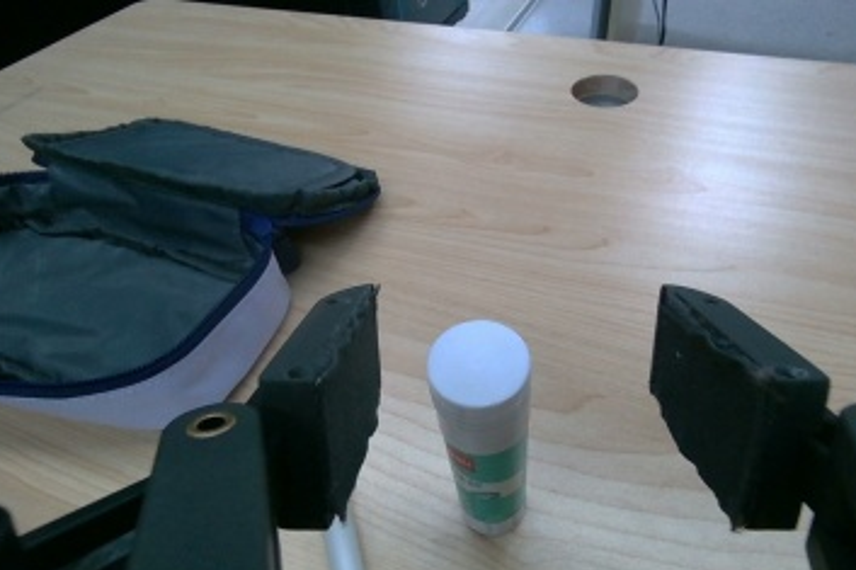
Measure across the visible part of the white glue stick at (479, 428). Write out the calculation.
Actual span ≈ 2.3 cm
Edges: (440, 428), (527, 428)
Span in pixels = 527 − 440 = 87 px
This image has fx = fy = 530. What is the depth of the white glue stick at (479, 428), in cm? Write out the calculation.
Distance from the camera = focal length × actual span ÷ span in pixels = 530 × 2.3 ÷ 87 = 14.0 cm
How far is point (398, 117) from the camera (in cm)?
38.9
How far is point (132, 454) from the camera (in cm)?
22.3
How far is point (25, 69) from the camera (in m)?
0.493
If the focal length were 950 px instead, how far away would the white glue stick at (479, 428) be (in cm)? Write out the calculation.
Distance from the camera = focal length × actual span ÷ span in pixels = 950 × 2.3 ÷ 87 = 25.1 cm
